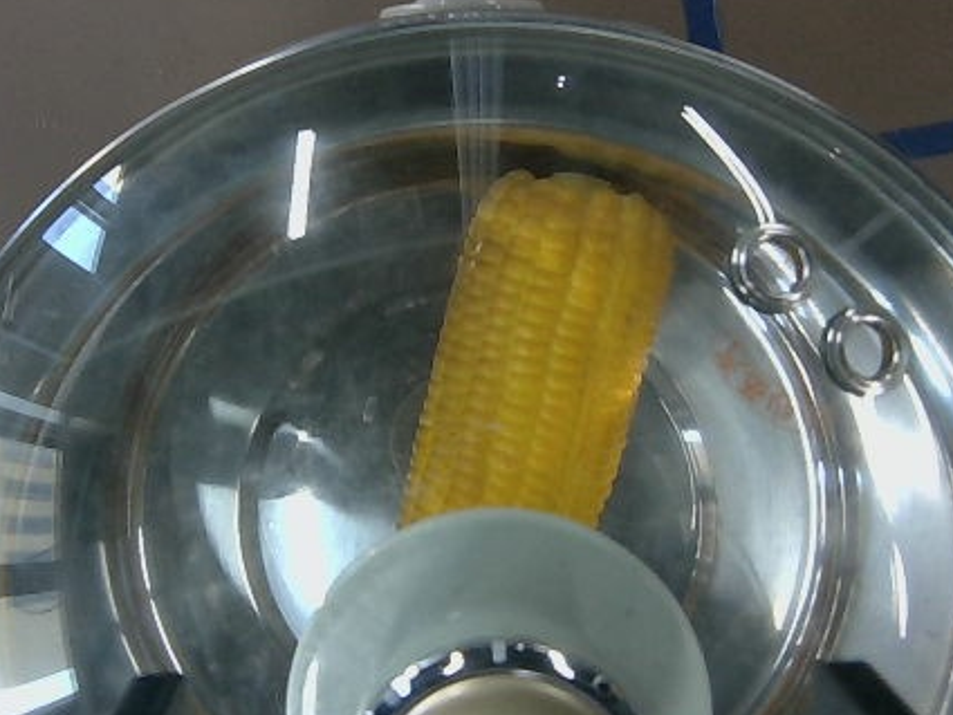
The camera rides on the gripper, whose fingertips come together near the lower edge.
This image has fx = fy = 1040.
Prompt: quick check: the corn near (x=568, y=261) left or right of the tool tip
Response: right

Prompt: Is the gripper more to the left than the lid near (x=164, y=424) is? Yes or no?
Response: no

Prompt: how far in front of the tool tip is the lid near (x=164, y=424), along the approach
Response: roughly 10.2 centimetres

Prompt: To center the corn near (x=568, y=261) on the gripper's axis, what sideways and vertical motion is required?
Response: 2.2 centimetres to the right, 6.2 centimetres up

